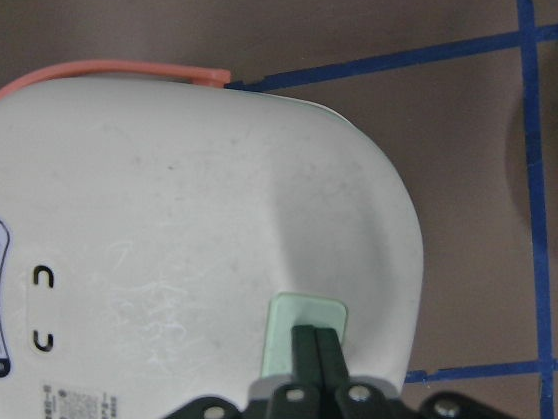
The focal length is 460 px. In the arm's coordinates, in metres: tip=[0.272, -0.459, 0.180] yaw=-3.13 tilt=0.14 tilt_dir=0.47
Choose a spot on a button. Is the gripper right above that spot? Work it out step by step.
Button: pixel (302, 308)
Spot straight below the gripper: (328, 227)
Offset right in the image: about -0.005 m
Offset up in the image: about 0.019 m, ignoring height (the point only appears below the landing spot because of the viewpoint)
Image right, in the arm's axes = (cos(yaw), sin(yaw)) = (cos(-3.13), sin(-3.13)) = (-1.000, -0.012)
Image up, in the arm's axes = (-sin(yaw), cos(yaw)) = (0.012, -1.000)
Move = offset right * image right + offset up * image up = -0.005 * (-1.000, -0.012) + 0.019 * (0.012, -1.000) = (0.005, -0.019) m
Goal = tip + move = (0.272, -0.459) + (0.005, -0.019) = (0.277, -0.478) m
Distance to move = sqrt(0.005^2 + (-0.019)^2) = 0.01965 m
Lined up (within 0.02 m)? 0.01965 < 0.02, so yes
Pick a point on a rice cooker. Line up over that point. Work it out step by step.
Rice cooker: pixel (158, 246)
Spot straight below the gripper: (328, 227)
Offset right in the image: about -0.053 m
Offset up in the image: about 0.041 m, ignoring height (the point only appears below the landing spot because of the viewpoint)
Image right, in the arm's axes = (cos(yaw), sin(yaw)) = (cos(-3.13), sin(-3.13)) = (-1.000, -0.012)
Image up, in the arm's axes = (-sin(yaw), cos(yaw)) = (0.012, -1.000)
Move = offset right * image right + offset up * image up = -0.053 * (-1.000, -0.012) + 0.041 * (0.012, -1.000) = (0.053, -0.040) m
Goal = tip + move = (0.272, -0.459) + (0.053, -0.040) = (0.325, -0.499) m
Distance to move = sqrt(0.053^2 + (-0.040)^2) = 0.066 m
Lined up before moving (within 0.02 m)? 0.066 >= 0.02, so no
